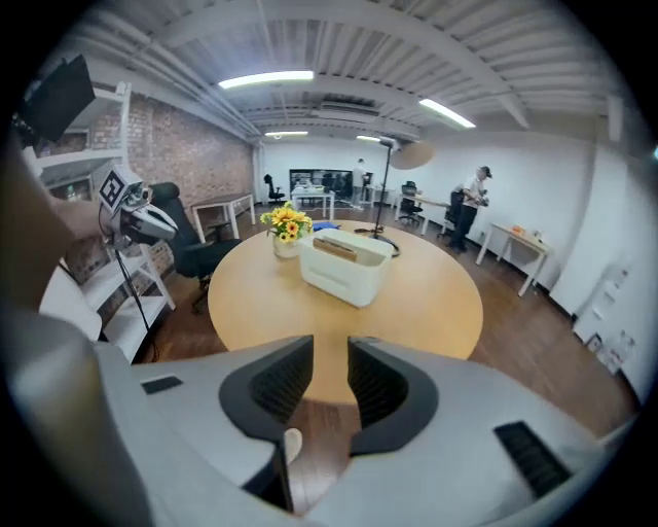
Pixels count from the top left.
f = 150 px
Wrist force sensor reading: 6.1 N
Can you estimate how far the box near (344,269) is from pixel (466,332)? Approx. 1.0 feet.
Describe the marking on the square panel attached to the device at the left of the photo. A black-and-white square marker pattern
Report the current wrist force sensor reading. 6.1 N
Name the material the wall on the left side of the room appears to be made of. Brick
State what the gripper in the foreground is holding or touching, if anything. The gripper is not holding anything; its jaws are open and empty.
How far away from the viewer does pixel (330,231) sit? Approx. 1.4 feet.
